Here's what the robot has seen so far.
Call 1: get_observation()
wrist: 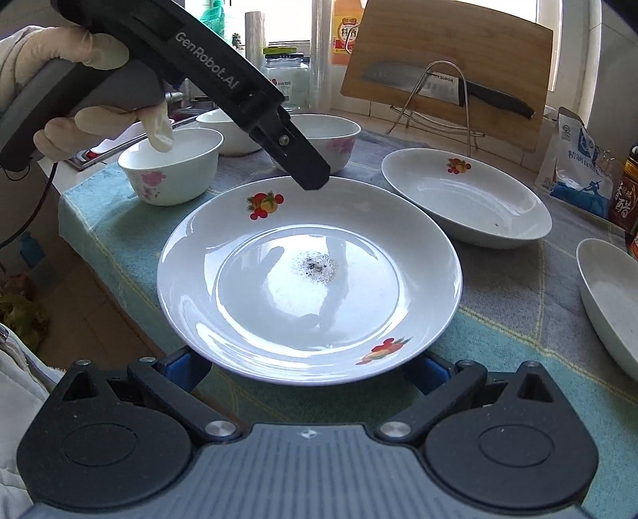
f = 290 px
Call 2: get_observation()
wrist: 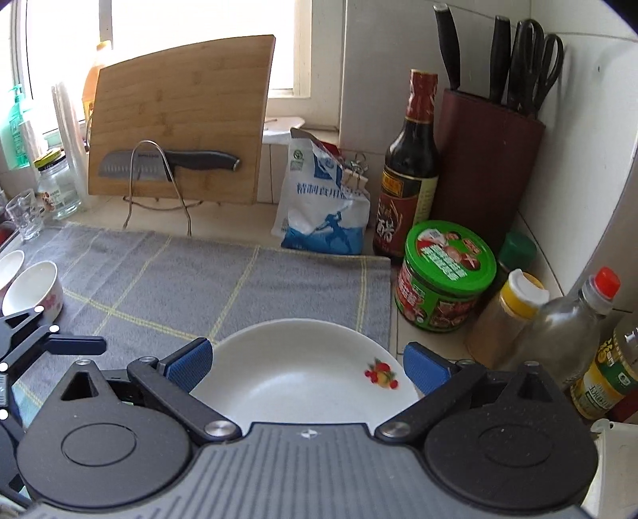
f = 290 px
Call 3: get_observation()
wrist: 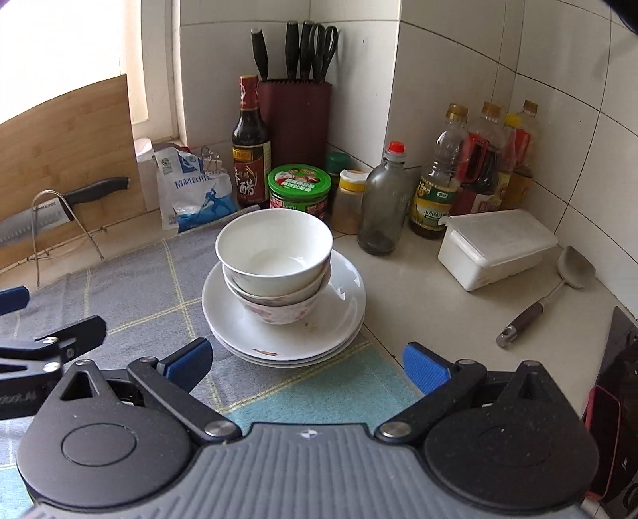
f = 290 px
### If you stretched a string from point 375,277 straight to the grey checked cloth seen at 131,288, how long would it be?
Best guess: 339 mm.

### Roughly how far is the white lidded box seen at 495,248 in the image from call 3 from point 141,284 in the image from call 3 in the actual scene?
Around 483 mm.

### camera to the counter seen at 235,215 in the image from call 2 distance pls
458 mm from the camera.

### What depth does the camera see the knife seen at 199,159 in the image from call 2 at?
That's 355 mm.

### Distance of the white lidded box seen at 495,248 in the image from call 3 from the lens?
340 mm.

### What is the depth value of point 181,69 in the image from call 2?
I'd estimate 336 mm.

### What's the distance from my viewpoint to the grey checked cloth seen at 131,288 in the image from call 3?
The depth is 360 mm.

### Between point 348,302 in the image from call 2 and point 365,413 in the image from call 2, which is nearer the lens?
Point 365,413 in the image from call 2 is nearer the lens.

